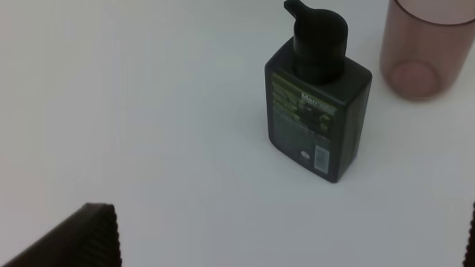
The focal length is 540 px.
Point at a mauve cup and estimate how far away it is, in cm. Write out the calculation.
Pixel: (433, 29)
Endpoints: (388, 10), (469, 48)
Size in the image = sqrt((469 - 388)^2 + (48 - 10)^2) = 89 px
Actual size ≈ 6.4 cm
Depth = focal length * actual size / size in the image = 540 * 6.4 / 89 = 38.8 cm
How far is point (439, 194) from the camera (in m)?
0.39
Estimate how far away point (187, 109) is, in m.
0.45
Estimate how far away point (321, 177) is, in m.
0.40
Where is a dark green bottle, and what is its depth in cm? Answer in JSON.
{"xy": [318, 101], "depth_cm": 32.8}
